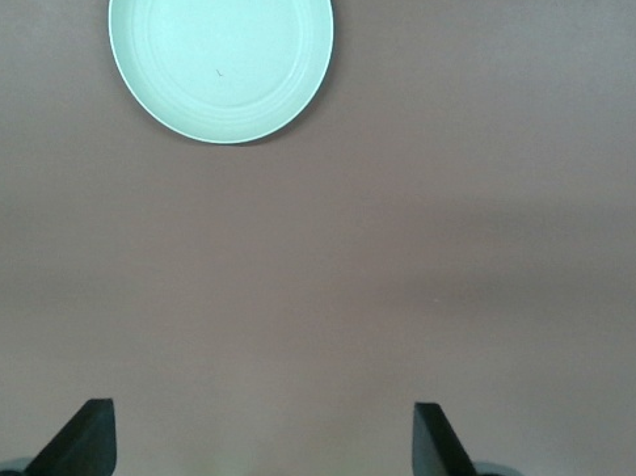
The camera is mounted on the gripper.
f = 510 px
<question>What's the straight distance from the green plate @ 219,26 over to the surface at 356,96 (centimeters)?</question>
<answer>16.1 centimeters.</answer>
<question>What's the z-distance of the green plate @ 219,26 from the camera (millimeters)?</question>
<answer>522 millimeters.</answer>
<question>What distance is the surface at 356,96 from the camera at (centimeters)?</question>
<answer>54.9 centimeters.</answer>
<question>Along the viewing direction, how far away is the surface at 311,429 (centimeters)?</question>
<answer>66.9 centimeters.</answer>
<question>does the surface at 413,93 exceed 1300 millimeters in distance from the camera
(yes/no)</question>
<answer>No.</answer>
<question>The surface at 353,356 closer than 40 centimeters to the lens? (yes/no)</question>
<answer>No.</answer>
